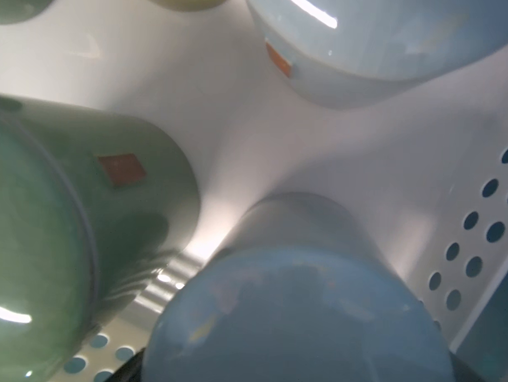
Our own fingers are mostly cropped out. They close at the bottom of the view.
**Question:** the depth at the pale blue canister at [293, 329]?
**Answer:** 6.3 cm

**Question:** to point at the green canister at [13, 234] how must the gripper move in left right and up down
**Answer:** left 5.9 cm; up 5.7 cm

**Question:** Side offset from my fingertips to the pale blue canister at [293, 329]?
**Answer:** right 0.2 cm

**Question:** From the camera, how far is the green canister at [13, 234]?
**Answer:** 6.1 cm

**Question:** On the wrist camera, does the arm need to shift up or down to be pointed dead at the pale blue canister at [293, 329]?
**Answer:** up

